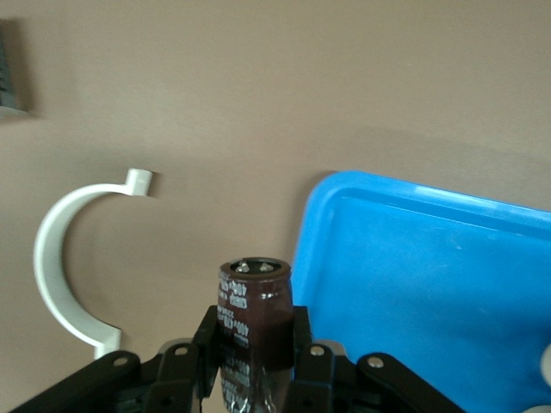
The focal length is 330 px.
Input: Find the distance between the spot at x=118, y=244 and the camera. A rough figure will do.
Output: About 340 millimetres.
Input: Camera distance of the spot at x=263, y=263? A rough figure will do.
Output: About 144 millimetres.
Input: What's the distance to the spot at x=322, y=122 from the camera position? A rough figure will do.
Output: About 300 millimetres.
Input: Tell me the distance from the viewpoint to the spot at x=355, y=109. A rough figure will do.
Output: About 295 millimetres.
